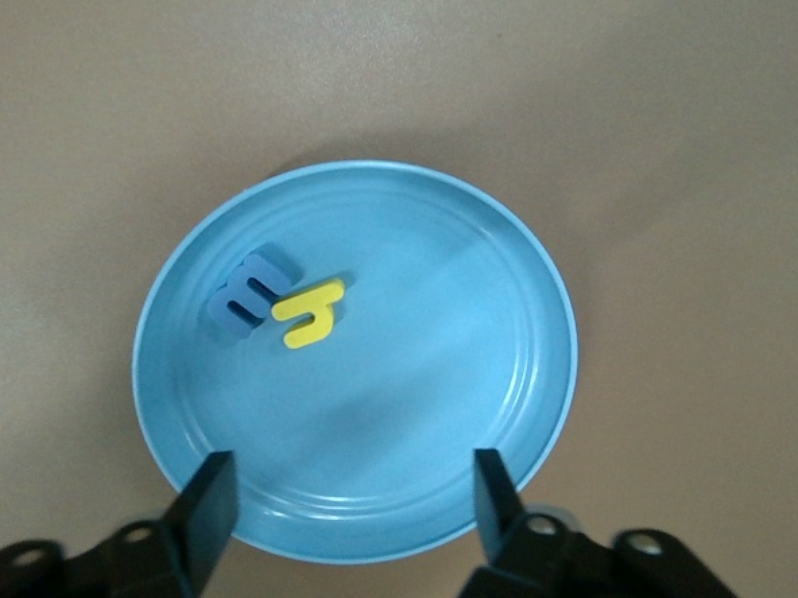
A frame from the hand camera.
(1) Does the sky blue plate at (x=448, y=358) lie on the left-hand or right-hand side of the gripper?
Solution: For the sky blue plate at (x=448, y=358), it's right.
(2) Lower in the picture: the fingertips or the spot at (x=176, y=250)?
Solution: The fingertips are lower in the picture.
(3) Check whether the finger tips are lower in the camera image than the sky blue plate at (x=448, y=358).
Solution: Yes.
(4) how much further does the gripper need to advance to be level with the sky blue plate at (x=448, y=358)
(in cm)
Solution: 9.0 cm ahead.
